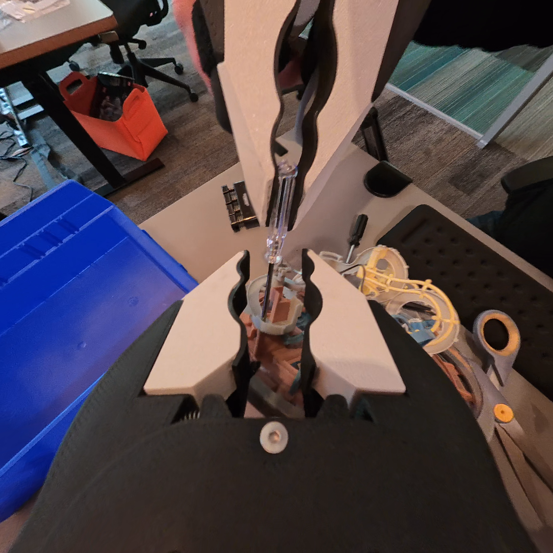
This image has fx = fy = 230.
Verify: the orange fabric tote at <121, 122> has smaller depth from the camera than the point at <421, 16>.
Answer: No
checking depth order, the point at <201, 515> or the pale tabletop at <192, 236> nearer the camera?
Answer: The point at <201, 515>
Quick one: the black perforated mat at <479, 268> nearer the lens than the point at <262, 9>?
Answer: No
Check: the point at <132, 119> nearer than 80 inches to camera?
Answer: Yes
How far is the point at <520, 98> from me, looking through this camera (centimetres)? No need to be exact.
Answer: 121 centimetres
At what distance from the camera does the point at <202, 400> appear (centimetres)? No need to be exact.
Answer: 6 centimetres
